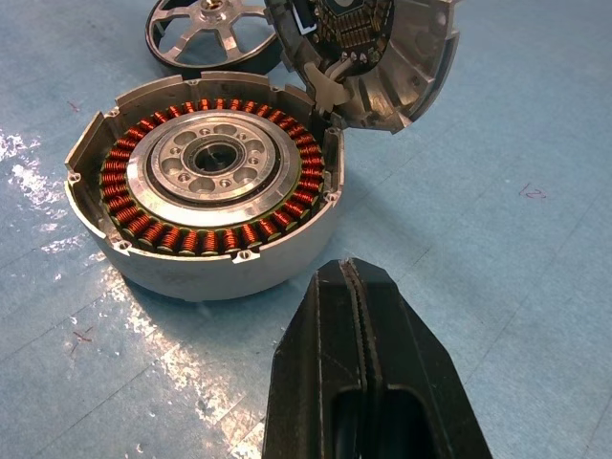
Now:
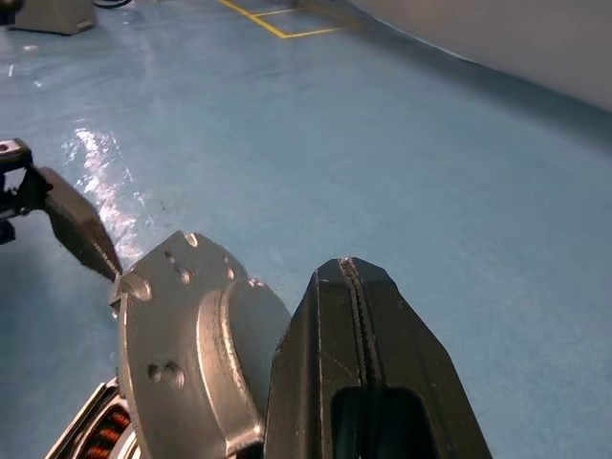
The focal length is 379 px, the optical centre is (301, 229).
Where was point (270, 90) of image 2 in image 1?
out of view
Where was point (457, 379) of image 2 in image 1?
on the gripper
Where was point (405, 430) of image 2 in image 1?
on the gripper
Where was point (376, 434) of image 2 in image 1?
on the gripper
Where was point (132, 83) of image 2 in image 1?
out of view
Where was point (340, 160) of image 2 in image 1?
out of view
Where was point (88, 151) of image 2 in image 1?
out of view
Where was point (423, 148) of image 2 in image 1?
out of view
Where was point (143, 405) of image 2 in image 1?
on the gripper
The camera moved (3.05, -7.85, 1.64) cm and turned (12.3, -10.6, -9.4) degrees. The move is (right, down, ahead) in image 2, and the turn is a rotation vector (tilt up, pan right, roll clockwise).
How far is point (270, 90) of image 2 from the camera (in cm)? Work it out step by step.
Same point in image 1: out of view, so can't triangulate
Depth by eye ~ 47.8 cm
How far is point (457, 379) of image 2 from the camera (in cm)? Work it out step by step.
Same point in image 1: it moves with the camera, so can't triangulate
Depth by eye ~ 6.4 cm
